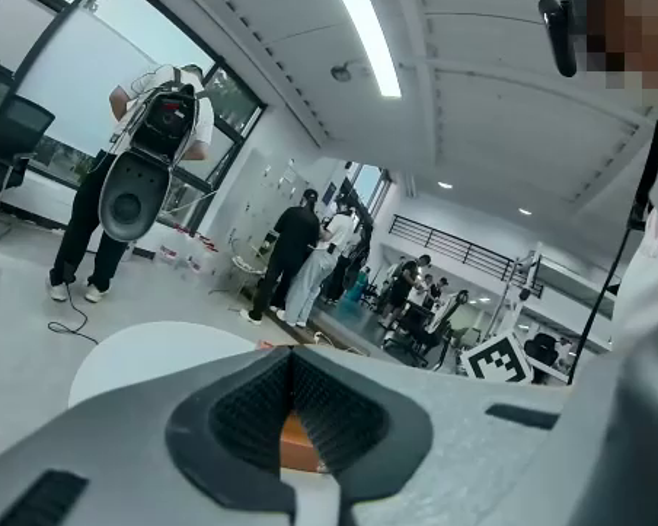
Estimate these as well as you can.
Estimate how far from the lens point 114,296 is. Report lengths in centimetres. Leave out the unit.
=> 117
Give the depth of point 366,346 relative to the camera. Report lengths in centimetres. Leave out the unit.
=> 298
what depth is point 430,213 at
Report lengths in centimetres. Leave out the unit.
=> 501
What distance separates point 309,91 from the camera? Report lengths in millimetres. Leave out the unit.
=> 2583
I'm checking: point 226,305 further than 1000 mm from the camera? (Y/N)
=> Y.
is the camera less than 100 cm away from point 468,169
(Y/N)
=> N.
